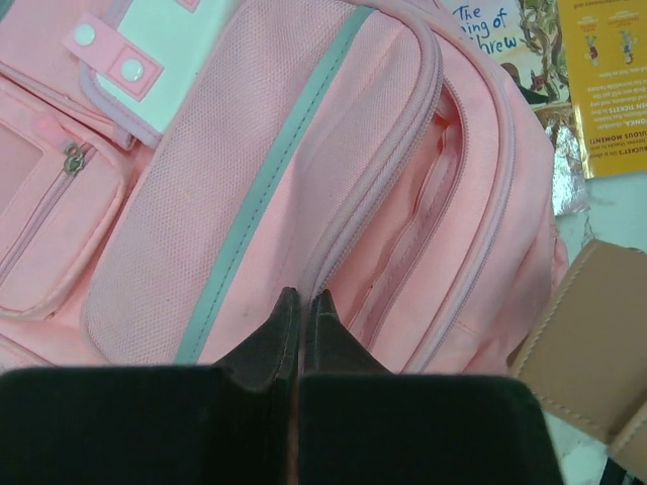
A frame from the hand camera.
Give the 3D distance separating the spot at 418,320 and the spot at 575,381. I need it in mm. 58 mm
Is it more than 72 mm from the camera to the spot at 575,381? yes
Would you say the spot at 294,181 or the spot at 49,258 is farther from the camera? the spot at 49,258
is the spot at 411,46 closer than 300 mm to the camera yes
How far does the camera sit from the spot at 64,214 in mm? 234 mm
